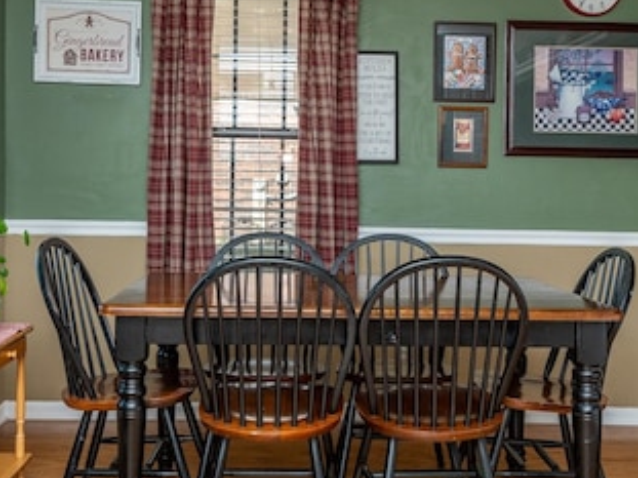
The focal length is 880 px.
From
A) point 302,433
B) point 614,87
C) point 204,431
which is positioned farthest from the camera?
point 614,87

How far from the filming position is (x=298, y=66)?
4287 millimetres

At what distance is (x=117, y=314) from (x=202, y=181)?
5.38 feet

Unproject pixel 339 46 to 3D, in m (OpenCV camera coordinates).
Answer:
(0.10, -0.94, 4.24)

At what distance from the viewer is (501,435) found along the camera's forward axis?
9.64 ft

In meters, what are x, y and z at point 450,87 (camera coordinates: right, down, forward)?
(0.65, -0.76, 4.28)

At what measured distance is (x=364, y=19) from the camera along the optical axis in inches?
169

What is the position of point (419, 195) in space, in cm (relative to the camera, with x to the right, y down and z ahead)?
(50, -22, 434)

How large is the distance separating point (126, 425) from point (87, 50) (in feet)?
7.40

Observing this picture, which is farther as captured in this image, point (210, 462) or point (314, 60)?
point (314, 60)

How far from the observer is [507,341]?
271 cm

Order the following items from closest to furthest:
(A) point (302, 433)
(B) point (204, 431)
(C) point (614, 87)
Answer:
(A) point (302, 433) → (B) point (204, 431) → (C) point (614, 87)

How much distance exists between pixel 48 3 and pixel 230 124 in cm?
106

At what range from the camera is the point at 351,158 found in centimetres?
427

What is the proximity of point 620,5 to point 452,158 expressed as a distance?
1.16 metres

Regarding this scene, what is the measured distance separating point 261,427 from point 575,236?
7.51ft

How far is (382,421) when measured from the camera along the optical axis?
2.67 m

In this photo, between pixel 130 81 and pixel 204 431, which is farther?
pixel 130 81

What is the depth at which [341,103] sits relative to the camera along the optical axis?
425 cm

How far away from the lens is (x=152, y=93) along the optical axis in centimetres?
433

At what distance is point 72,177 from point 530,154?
2.26m

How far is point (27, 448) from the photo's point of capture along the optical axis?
400 cm

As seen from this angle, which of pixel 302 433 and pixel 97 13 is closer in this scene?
pixel 302 433
